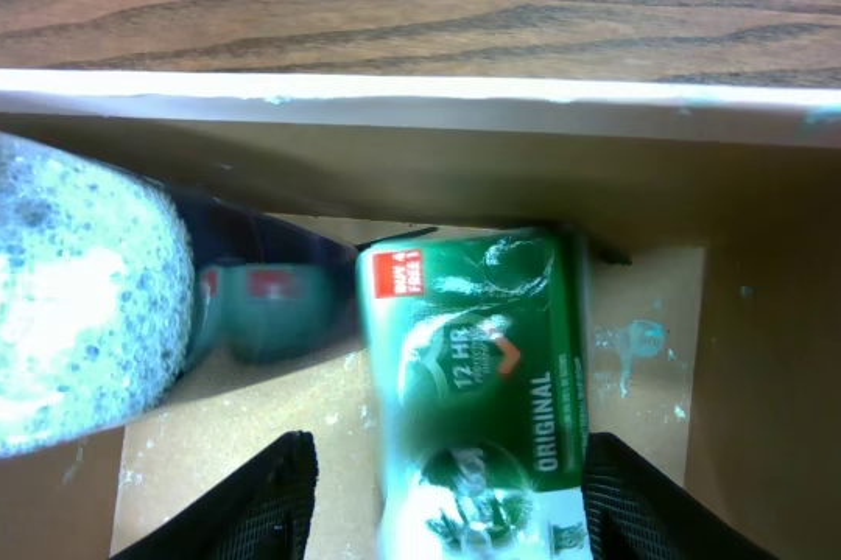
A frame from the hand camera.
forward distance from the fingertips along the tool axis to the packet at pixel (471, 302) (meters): 0.041
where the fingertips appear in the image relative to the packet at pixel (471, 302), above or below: below
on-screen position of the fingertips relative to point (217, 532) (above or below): above
